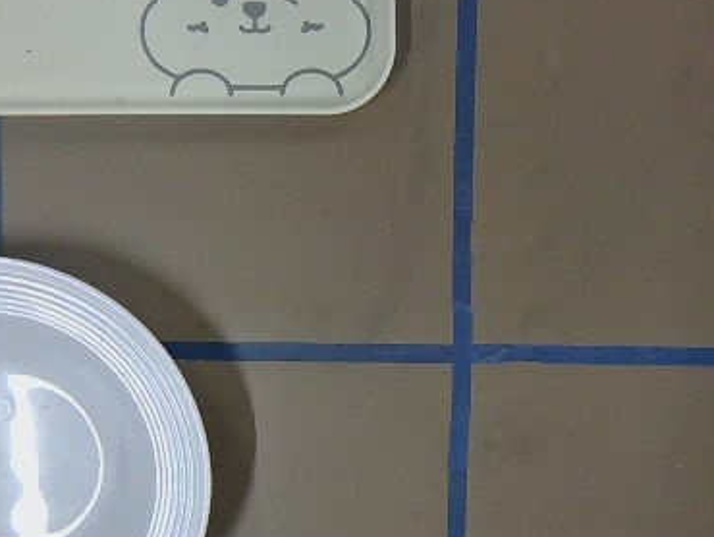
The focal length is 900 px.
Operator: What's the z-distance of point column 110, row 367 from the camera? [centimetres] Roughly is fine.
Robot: 46 cm
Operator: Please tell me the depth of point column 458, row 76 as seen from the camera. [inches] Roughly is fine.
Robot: 18 in
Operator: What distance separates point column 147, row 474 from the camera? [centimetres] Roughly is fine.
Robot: 47 cm
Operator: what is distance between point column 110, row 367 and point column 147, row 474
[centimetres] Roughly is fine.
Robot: 6 cm
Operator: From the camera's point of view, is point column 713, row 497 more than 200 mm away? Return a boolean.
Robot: True
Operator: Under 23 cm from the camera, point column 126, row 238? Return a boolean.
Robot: False
